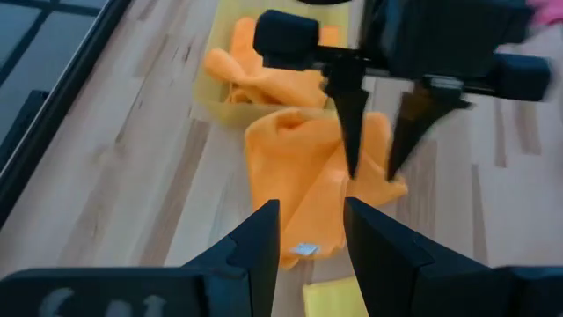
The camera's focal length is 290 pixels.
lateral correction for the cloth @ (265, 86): Left.
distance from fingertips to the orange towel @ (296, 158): 0.236 metres.
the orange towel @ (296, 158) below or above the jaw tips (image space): Above.
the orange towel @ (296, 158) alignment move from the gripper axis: Right by 0.003 metres and down by 0.059 metres.
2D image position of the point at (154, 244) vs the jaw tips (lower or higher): Lower.
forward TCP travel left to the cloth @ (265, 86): 0.268 metres.
